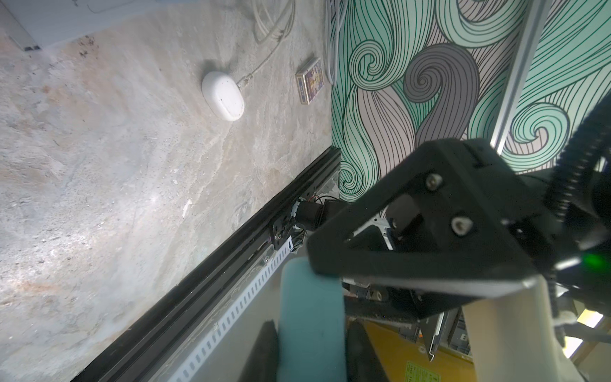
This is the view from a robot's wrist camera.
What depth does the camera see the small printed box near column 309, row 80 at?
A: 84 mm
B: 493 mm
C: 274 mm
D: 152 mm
B
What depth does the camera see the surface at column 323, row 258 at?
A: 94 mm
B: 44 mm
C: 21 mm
A
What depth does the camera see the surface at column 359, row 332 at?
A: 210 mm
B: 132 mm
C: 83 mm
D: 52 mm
C
